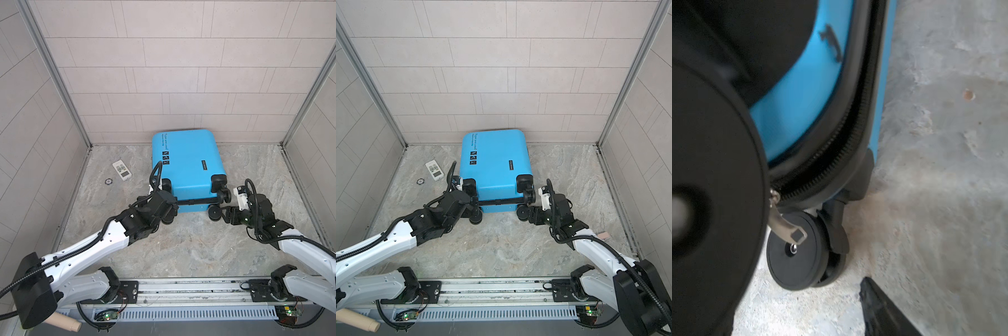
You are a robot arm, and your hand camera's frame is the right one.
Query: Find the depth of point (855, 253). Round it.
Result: 17 cm
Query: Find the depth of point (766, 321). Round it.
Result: 17 cm
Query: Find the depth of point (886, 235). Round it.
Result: 17 cm
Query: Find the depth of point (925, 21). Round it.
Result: 24 cm
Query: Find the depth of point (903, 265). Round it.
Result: 16 cm
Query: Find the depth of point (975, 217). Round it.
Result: 16 cm
